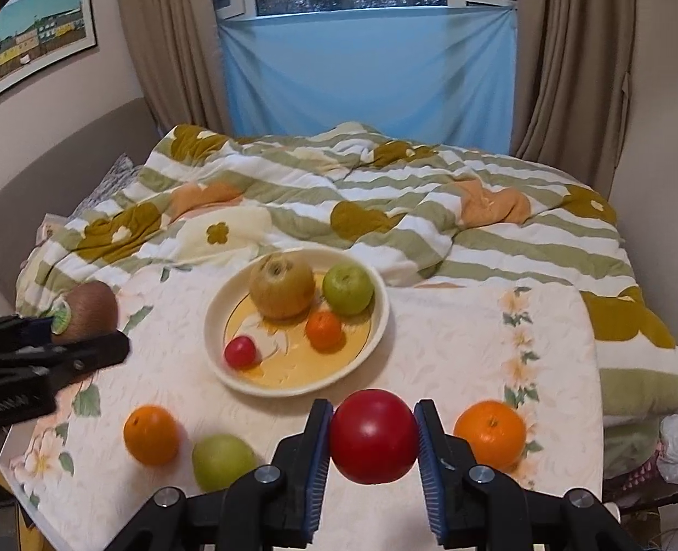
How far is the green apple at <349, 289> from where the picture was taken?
33.0 centimetres
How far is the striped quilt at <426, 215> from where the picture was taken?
73.7 centimetres
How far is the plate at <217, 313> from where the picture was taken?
36.4 centimetres
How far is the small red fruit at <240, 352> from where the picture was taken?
31.3 centimetres
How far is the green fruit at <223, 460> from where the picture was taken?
21.4 centimetres
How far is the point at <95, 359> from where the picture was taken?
13.7 centimetres
